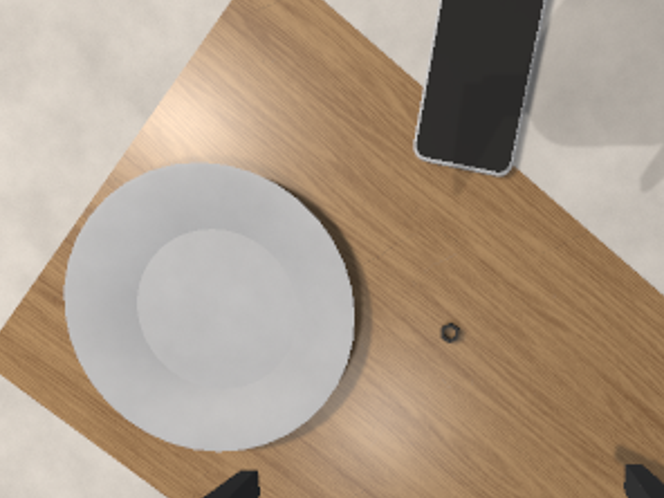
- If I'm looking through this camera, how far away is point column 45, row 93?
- Its depth is about 47.0 centimetres.
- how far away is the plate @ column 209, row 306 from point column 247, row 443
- The distance is about 10.2 centimetres.
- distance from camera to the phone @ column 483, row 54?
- Approximately 38.5 centimetres.
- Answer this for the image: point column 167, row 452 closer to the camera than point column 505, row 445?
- no
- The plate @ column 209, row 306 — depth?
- Estimated at 44.0 centimetres.
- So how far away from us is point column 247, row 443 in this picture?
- 42.2 centimetres or so.
